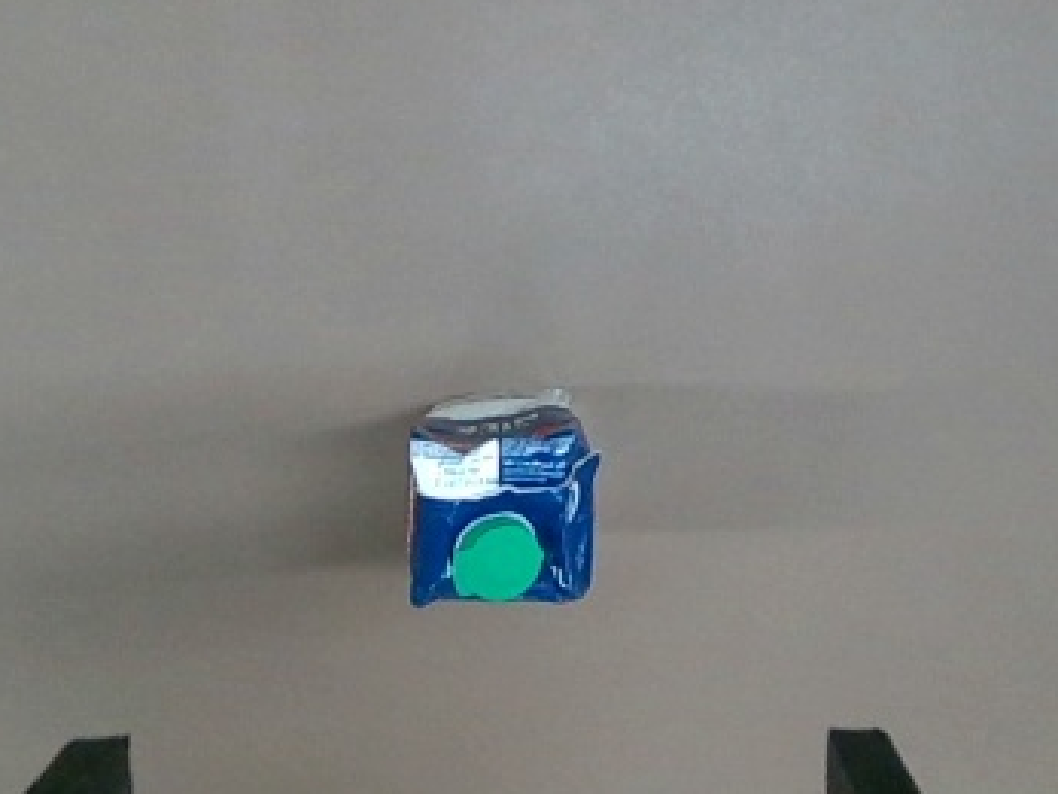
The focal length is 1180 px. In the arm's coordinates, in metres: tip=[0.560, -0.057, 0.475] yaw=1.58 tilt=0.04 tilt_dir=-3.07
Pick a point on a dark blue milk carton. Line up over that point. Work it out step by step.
Dark blue milk carton: at (500, 463)
Spot straight below the gripper: (531, 369)
Gap right in the image ≈ -0.009 m
Gap up in the image ≈ -0.013 m
Image right, in the arm's axes = (cos(yaw), sin(yaw)) = (cos(1.58), sin(1.58)) = (-0.009, 1.000)
Image up, in the arm's axes = (-sin(yaw), cos(yaw)) = (-1.000, -0.009)
Move = gap right · image right + gap up · image up = -0.009 · (-0.009, 1.000) + (-0.013) · (-1.000, -0.009) = (0.013, -0.009) m
Target = tip + move = (0.560, -0.057) + (0.013, -0.009) = (0.573, -0.066) m
Length of the move = √(0.013² + (-0.009)²) = 0.016 m
Lined up already (within 0.02 m)? 0.016 < 0.02, so yes
